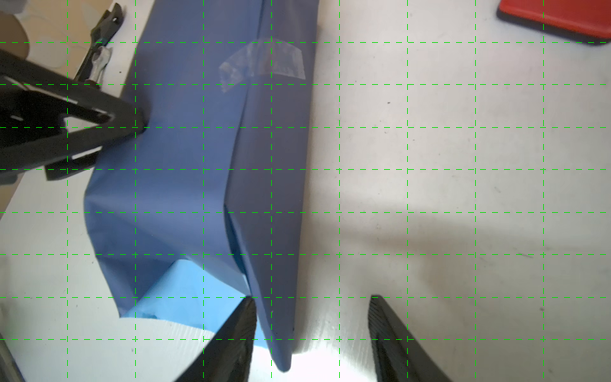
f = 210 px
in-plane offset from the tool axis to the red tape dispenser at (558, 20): 0.141 m to the right, 0.112 m up
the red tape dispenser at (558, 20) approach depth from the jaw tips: 0.084 m
